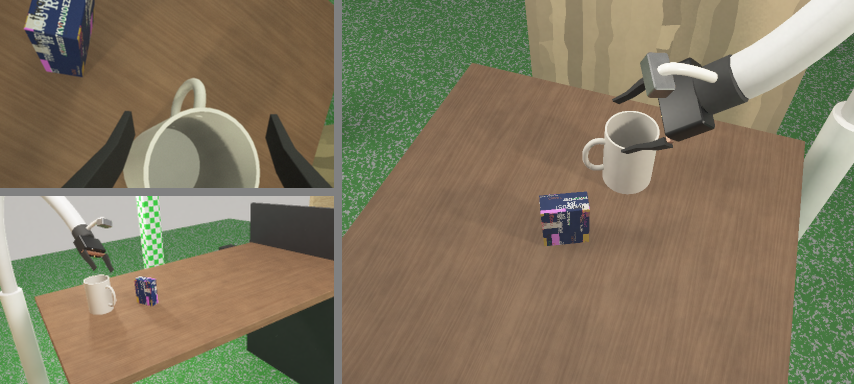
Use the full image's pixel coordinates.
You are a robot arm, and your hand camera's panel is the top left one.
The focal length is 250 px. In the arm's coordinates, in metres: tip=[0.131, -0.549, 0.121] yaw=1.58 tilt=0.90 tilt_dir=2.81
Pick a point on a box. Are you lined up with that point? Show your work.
Box: pixel (62, 11)
Going straight down, the gripper lands at: (150, 140)
Offset right in the picture: about -0.088 m
Offset up in the picture: about 0.082 m
Picture right, in the arm's axes = (cos(yaw), sin(yaw)) = (cos(1.58), sin(1.58)) = (-0.009, 1.000)
Picture up, in the arm's axes = (-sin(yaw), cos(yaw)) = (-1.000, -0.009)
Move = offset right * picture right + offset up * picture up = -0.088 * (-0.009, 1.000) + 0.082 * (-1.000, -0.009) = (-0.081, -0.089) m
Goal = tip + move = (0.131, -0.549) + (-0.081, -0.089) = (0.050, -0.638) m
Length of the move = sqrt((-0.081)^2 + (-0.089)^2) = 0.120 m
Lined up (within 0.02 m)? 0.120 >= 0.02, so no
